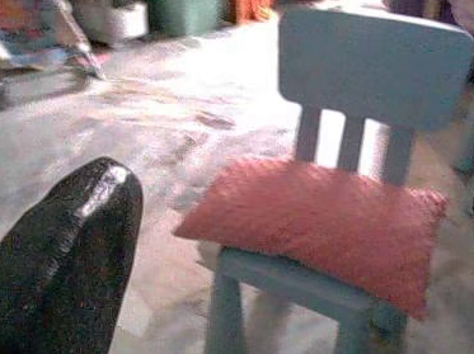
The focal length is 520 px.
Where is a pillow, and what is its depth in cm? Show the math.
Position in the image: (358, 230)
Edge pixels: (214, 182), (429, 256)
Apparent size = √((429 - 214)² + (256 - 182)²) = 227 px
Actual size ≈ 40.7 cm
Distance = focal length × actual size / apparent size = 520 × 40.7 / 227 = 93.2 cm
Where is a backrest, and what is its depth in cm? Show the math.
Position in the image: (381, 53)
Edge pixels: (280, 68), (451, 112)
Apparent size = √((451 - 280)² + (112 - 68)²) = 177 px
Actual size ≈ 34.2 cm
Distance = focal length × actual size / apparent size = 520 × 34.2 / 177 = 100.5 cm
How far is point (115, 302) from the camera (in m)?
0.093
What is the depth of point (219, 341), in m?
1.041
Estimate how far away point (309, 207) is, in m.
0.910
